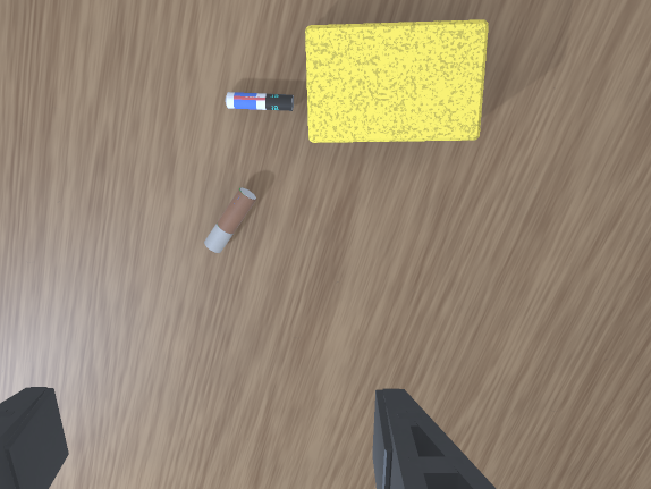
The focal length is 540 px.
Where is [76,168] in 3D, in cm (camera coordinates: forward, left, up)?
(38.8, 18.0, 5.5)

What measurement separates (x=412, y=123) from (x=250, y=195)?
0.406ft

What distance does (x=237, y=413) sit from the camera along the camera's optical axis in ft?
1.498

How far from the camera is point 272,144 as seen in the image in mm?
375

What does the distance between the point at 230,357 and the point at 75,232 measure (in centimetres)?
15.5

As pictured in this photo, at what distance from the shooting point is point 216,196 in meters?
0.390

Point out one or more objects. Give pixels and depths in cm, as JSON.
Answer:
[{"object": "battery", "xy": [260, 101], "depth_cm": 35.5}, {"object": "sponge", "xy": [396, 81], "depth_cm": 31.9}]

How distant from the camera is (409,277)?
40.5cm

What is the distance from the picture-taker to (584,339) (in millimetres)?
416

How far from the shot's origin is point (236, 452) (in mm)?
471

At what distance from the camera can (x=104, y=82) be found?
36.5cm

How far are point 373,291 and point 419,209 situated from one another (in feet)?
0.235

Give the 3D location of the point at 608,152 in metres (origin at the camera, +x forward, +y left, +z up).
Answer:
(0.366, -0.189, 0.061)

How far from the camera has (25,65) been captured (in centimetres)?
36.4

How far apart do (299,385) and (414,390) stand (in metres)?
0.093
